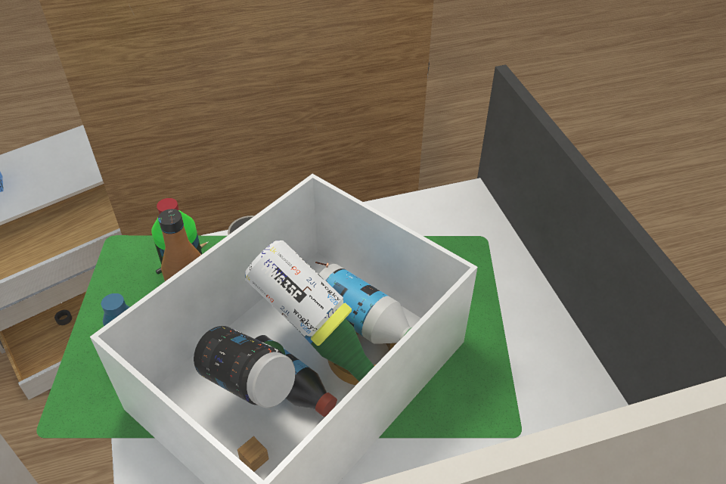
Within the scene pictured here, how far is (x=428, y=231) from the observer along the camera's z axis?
1207 mm

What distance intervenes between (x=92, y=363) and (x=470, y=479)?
71.2cm

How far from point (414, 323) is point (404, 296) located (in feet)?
0.145

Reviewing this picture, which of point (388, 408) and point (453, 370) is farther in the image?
point (453, 370)

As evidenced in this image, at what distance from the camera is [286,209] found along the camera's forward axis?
1031 millimetres

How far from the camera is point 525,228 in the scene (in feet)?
3.831

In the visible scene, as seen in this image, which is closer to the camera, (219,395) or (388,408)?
(388,408)

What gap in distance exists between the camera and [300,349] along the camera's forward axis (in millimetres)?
1028

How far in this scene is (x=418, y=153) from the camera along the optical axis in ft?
5.501

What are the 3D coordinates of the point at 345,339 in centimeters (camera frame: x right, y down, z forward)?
(-2.4, 13.3, 93.4)

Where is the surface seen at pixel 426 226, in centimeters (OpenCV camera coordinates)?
(11.3, -2.7, 121.7)

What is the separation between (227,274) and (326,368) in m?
0.198

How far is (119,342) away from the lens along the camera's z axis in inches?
34.40

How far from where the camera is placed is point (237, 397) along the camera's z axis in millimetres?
970

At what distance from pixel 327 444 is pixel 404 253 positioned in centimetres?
32.0

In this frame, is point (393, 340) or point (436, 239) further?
point (436, 239)

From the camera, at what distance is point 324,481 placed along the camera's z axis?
33.13 inches
